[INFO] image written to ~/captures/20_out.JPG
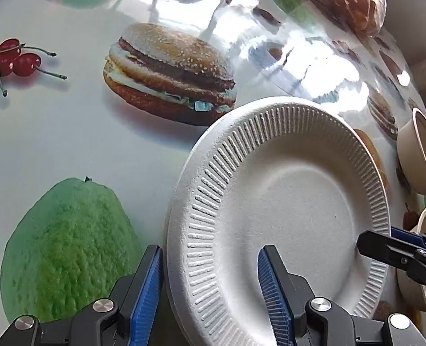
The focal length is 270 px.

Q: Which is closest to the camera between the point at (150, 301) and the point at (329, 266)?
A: the point at (150, 301)
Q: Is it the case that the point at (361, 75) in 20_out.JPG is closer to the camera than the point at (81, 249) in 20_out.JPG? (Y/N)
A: N
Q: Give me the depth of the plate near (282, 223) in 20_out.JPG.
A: 15.0 centimetres
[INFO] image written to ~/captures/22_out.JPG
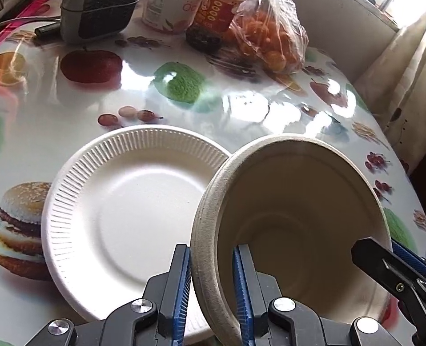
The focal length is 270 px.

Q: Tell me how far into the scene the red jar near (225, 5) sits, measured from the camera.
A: 36.0 centimetres
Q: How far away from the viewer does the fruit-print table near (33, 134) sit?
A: 22.1 centimetres
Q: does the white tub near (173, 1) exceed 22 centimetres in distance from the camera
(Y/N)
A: Y
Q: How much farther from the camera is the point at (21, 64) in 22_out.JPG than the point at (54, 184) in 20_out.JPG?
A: 14.2 centimetres
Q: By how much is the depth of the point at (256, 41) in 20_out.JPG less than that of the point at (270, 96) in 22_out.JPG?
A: 17.9 centimetres
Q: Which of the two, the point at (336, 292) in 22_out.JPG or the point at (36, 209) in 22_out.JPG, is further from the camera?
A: the point at (36, 209) in 22_out.JPG
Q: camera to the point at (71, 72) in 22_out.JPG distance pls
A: 28.6 centimetres
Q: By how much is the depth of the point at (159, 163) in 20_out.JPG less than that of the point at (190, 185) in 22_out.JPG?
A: 7.8 centimetres
